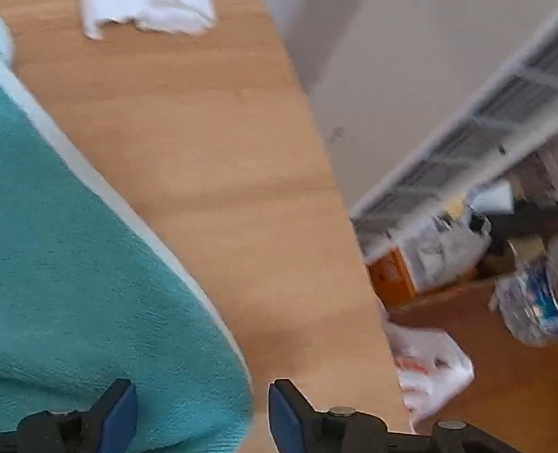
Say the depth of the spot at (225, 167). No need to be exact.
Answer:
about 23 centimeters
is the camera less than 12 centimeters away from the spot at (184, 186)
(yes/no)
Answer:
no
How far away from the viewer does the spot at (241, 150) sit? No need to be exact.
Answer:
about 23 centimeters
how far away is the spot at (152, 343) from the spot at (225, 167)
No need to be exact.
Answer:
about 10 centimeters
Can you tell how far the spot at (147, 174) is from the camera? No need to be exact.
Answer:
about 21 centimeters
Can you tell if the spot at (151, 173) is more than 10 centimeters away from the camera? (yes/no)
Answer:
yes
